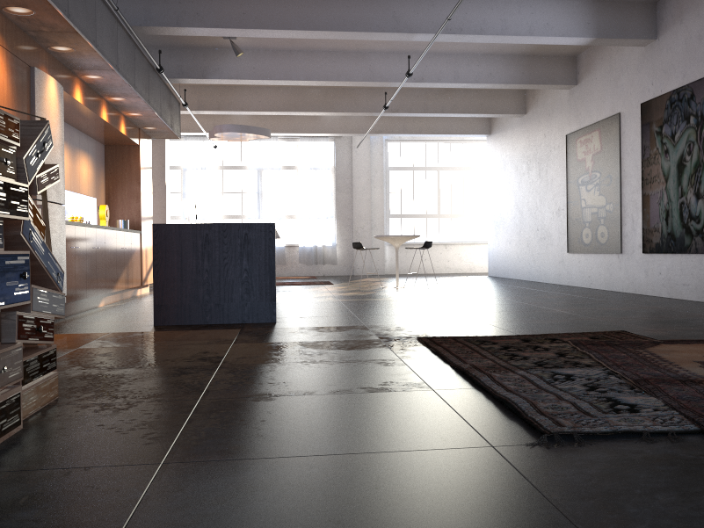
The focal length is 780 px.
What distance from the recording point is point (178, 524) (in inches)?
78.6

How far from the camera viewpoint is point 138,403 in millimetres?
3609

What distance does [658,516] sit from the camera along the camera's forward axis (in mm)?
1933

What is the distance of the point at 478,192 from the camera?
21912 mm

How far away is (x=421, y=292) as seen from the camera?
1216 cm

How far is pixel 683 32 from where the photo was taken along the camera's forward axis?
9517 mm

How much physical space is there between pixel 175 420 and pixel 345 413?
27.3 inches

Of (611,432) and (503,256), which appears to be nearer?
(611,432)

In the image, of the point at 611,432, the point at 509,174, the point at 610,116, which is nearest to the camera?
the point at 611,432

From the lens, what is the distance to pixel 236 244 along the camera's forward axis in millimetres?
7508

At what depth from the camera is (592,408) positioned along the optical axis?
3132 millimetres

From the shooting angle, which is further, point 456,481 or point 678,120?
point 678,120

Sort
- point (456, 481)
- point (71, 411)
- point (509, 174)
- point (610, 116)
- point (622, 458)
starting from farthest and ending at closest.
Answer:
point (509, 174), point (610, 116), point (71, 411), point (622, 458), point (456, 481)

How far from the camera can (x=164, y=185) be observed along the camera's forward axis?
18.1 meters

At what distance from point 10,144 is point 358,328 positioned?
4.05m

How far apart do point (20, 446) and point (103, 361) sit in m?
2.23

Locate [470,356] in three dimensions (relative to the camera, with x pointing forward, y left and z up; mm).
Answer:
(4751, -730, -566)

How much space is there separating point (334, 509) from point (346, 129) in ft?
55.5

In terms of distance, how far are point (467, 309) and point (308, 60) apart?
5954 mm

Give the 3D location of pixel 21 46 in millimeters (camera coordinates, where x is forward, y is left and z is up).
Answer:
(7166, 2967, 1962)

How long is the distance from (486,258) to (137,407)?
18956 millimetres

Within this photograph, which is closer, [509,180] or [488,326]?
[488,326]

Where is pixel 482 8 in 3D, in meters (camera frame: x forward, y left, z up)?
(10.02, -1.70, 3.33)
